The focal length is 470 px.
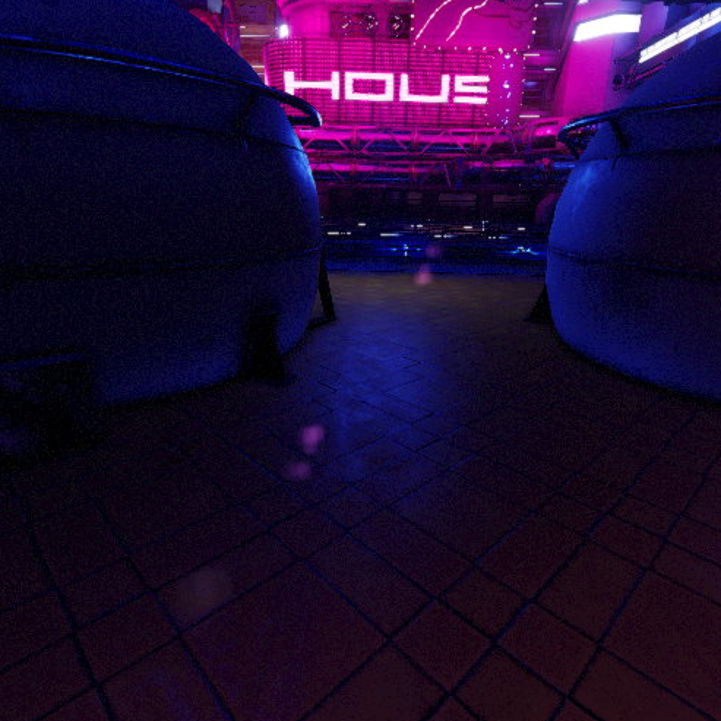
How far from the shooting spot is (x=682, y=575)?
3313 millimetres

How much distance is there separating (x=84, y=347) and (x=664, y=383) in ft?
24.7

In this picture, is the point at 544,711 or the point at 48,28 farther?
the point at 48,28

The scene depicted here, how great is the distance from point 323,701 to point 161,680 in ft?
2.91

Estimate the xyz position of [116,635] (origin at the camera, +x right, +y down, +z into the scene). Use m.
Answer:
(-1.44, 1.62, 2.87)

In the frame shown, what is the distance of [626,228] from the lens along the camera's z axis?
6.42 meters

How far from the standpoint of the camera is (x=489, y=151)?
38.8 meters

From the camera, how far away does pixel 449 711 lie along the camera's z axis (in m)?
2.45

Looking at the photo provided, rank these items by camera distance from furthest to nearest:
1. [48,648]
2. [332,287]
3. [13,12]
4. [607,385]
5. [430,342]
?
[332,287] > [430,342] > [607,385] > [13,12] > [48,648]

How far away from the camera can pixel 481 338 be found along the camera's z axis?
8923 mm

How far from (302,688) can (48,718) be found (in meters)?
1.24

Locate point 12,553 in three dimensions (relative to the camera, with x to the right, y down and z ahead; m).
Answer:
(-2.50, 1.38, 3.50)

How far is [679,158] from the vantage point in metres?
5.84

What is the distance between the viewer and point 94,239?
489 cm

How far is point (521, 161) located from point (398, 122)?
43.0ft

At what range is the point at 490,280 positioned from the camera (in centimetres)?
1563

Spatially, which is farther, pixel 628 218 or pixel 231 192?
pixel 628 218

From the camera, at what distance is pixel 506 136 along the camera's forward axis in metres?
37.3

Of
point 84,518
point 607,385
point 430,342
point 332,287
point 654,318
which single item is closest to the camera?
point 84,518

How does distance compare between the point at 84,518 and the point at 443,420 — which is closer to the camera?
the point at 84,518

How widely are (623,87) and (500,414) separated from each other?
3794cm

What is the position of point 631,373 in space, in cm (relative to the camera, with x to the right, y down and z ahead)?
(413, 19, 700)

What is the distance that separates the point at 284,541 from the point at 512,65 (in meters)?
44.3
